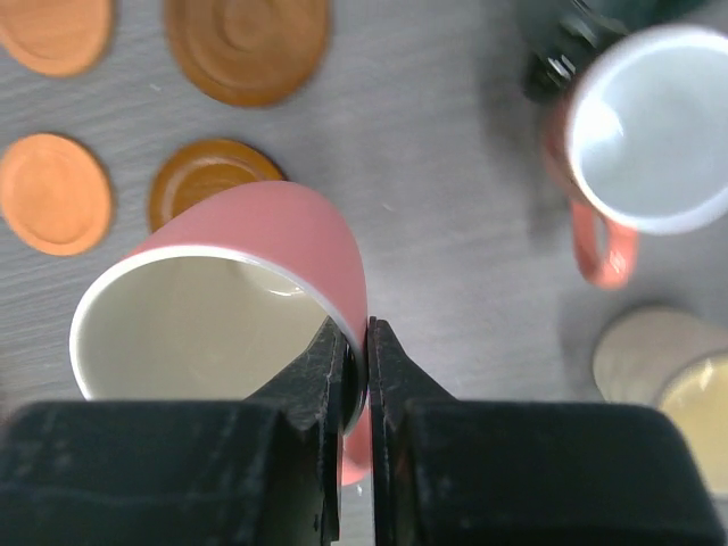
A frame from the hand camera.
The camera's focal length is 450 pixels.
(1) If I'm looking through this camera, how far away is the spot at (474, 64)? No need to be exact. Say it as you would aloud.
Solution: Two hundred eighty-three millimetres.
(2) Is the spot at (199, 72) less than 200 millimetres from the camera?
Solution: No.
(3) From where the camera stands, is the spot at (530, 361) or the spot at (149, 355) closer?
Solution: The spot at (149, 355).
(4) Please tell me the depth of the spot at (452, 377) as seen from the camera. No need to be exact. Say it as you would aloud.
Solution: Three hundred thirty-six millimetres.
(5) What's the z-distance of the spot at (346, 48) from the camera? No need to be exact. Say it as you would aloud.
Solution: Two hundred eighty-nine millimetres.
